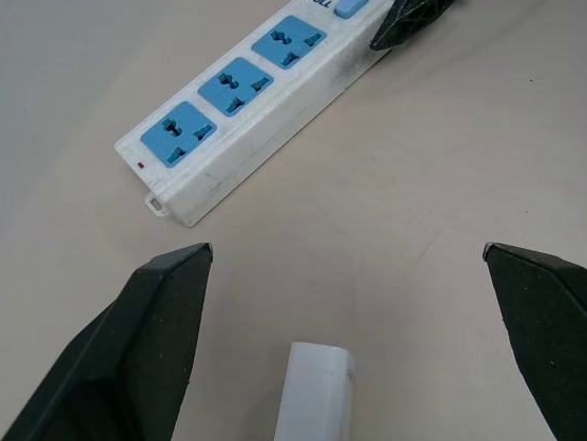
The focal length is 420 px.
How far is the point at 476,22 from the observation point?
0.24 meters

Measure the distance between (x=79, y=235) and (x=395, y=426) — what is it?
19.4 cm

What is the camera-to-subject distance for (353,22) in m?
0.23

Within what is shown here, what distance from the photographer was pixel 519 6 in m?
0.24

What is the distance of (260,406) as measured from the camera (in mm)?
172

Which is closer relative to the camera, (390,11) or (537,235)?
(537,235)

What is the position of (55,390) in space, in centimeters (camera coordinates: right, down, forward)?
(-3.4, 2.4, 6.0)

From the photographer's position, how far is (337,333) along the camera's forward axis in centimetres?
18.2

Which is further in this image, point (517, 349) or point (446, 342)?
point (446, 342)

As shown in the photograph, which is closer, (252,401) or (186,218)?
(252,401)

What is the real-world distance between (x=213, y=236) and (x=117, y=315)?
0.495ft

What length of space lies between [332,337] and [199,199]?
98 mm

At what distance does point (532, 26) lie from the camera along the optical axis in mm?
235

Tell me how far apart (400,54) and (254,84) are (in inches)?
3.58

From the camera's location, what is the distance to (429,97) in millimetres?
229

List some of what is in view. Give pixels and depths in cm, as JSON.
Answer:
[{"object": "charger", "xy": [310, 404], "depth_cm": 13.9}]

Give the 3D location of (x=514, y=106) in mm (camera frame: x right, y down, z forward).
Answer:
(116, -60, 214)

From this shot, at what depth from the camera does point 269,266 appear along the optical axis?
0.20m
